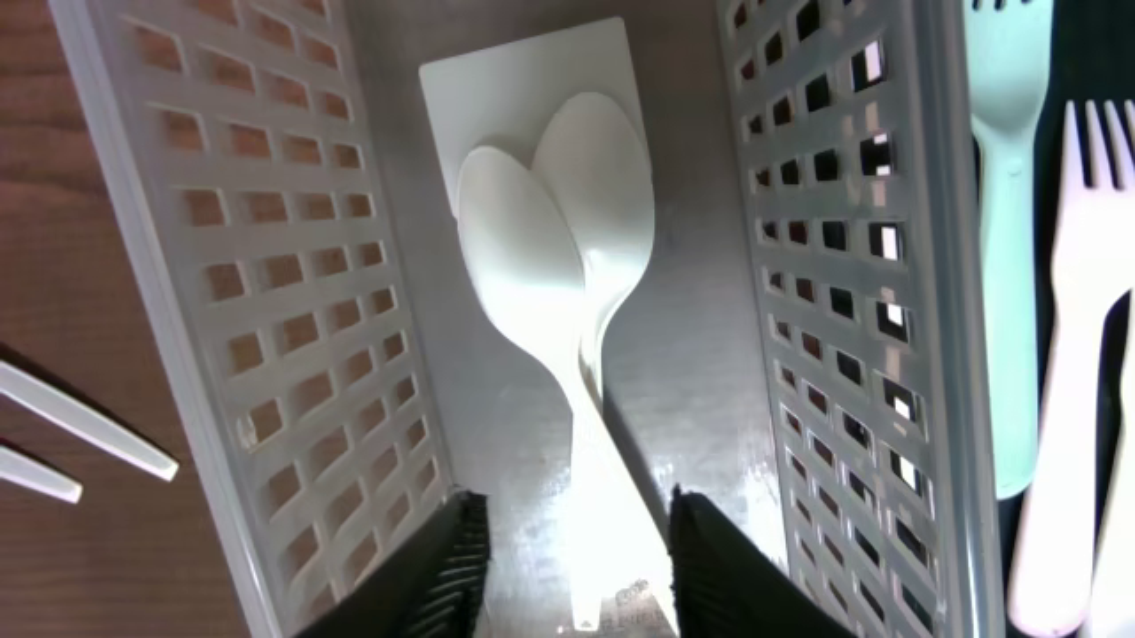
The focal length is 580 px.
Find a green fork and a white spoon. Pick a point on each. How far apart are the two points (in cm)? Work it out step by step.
Green fork: at (1011, 100), depth ≈ 14.6 cm
White spoon: at (518, 247), depth ≈ 16.0 cm
Offset in the image plane ≈ 13.2 cm
Depth offset = 16.0 - 14.6 = 1.4 cm
Straight-line distance = sqrt(offset in the image plane^2 + depth offset^2) = sqrt(13.2^2 + 1.4^2) = 13.3 cm
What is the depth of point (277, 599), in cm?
10.2
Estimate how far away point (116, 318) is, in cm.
18.7
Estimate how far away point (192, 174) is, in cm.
9.8
